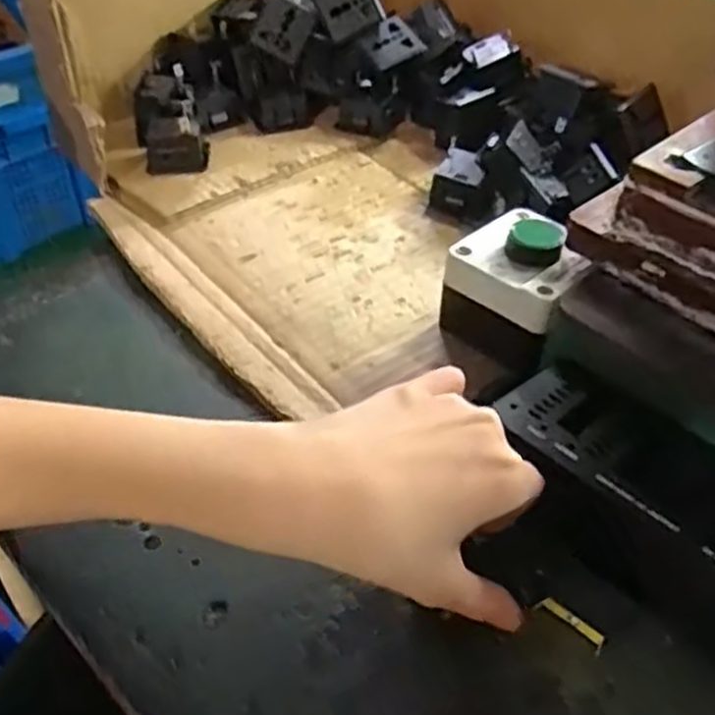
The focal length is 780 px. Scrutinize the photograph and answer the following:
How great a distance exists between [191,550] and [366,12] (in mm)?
405

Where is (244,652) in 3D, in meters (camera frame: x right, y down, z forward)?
(-0.046, 0.120, 0.312)

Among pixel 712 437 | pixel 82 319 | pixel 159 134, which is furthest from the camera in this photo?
pixel 159 134

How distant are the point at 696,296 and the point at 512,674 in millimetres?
187

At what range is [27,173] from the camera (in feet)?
4.870

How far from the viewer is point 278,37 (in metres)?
0.575

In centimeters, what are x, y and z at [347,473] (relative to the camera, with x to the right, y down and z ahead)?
(-0.4, 3.9, 26.3)

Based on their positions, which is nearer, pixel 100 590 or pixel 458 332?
pixel 100 590

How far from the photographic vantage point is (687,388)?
35.2 centimetres

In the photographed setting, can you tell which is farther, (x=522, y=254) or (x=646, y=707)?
(x=522, y=254)

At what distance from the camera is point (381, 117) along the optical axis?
0.587 m

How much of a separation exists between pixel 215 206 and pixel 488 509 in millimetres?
312

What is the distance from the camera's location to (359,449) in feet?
0.881

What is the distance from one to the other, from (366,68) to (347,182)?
95 millimetres

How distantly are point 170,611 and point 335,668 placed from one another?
0.072 metres

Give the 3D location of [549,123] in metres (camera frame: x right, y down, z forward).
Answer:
(0.132, -0.161, 0.547)

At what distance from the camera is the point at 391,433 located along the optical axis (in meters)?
0.279

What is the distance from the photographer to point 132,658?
30.3 centimetres

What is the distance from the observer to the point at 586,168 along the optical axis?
18.43 inches

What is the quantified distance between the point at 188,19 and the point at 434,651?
0.519 meters

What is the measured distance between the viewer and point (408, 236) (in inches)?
19.95

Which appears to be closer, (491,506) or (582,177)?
(491,506)

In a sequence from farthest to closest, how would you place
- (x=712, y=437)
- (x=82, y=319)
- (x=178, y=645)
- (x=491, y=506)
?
(x=82, y=319) → (x=712, y=437) → (x=178, y=645) → (x=491, y=506)
